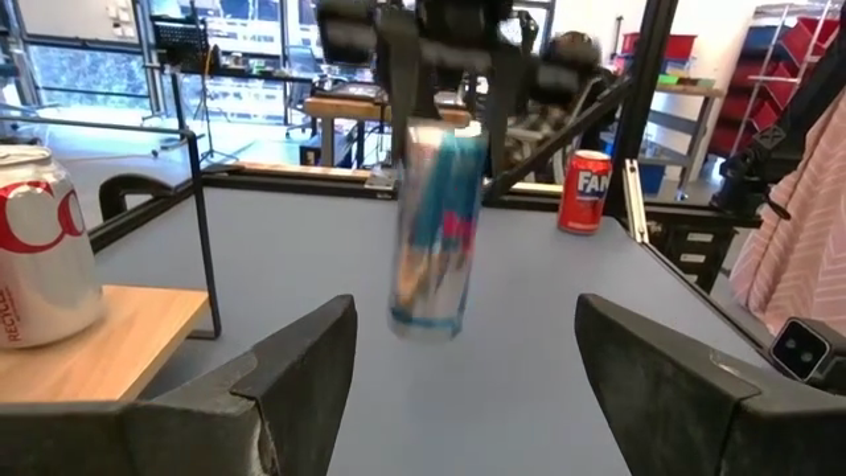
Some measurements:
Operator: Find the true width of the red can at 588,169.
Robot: It measures about 62 mm.
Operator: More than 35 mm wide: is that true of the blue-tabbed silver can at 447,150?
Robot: Yes.
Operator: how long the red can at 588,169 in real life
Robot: Maybe 130 mm.
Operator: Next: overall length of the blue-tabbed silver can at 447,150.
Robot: Roughly 143 mm at its longest.
